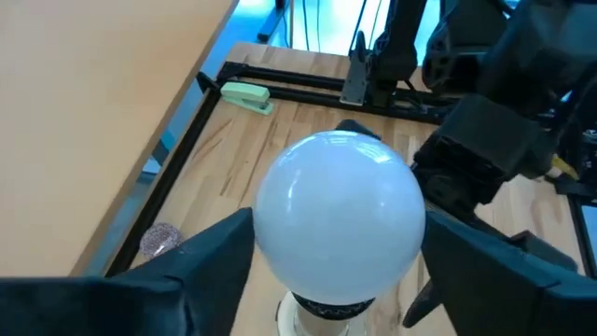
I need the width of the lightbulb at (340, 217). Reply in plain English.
The span of the lightbulb at (340, 217) from edge to edge is 2.2 inches.
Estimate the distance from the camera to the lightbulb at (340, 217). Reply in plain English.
The lightbulb at (340, 217) is at a depth of 3.5 inches.
